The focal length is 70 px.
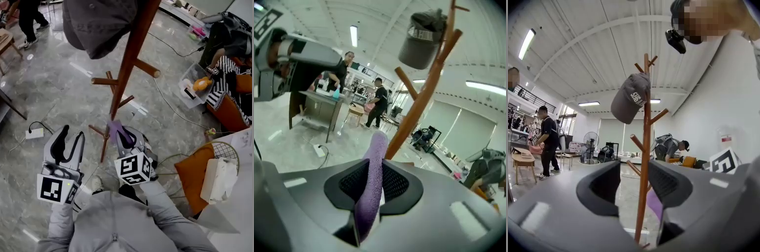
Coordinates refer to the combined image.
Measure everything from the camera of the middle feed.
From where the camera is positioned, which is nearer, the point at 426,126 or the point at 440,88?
the point at 440,88

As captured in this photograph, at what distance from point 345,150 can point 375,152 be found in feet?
4.262

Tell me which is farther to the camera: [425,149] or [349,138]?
[425,149]

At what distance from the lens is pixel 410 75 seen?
119.25 inches

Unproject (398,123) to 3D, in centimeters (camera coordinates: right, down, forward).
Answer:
(110.0, -16.4, 449.2)

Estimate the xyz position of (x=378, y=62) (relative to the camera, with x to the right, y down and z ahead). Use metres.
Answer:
(-0.027, -3.240, 3.107)

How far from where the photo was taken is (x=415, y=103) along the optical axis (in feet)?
0.537

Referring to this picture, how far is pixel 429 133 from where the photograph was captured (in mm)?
2334

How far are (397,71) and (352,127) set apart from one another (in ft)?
6.513

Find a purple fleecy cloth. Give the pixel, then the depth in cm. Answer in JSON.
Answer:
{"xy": [373, 163], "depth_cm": 9.0}

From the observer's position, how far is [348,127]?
6.087ft

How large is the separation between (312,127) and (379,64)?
4.035m

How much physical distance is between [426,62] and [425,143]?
2.851 meters

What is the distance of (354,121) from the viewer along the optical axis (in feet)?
7.704

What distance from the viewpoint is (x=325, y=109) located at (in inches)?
46.27

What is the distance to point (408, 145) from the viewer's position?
99.56 inches

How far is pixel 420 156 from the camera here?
7.146ft

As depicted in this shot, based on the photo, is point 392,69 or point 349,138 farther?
point 392,69
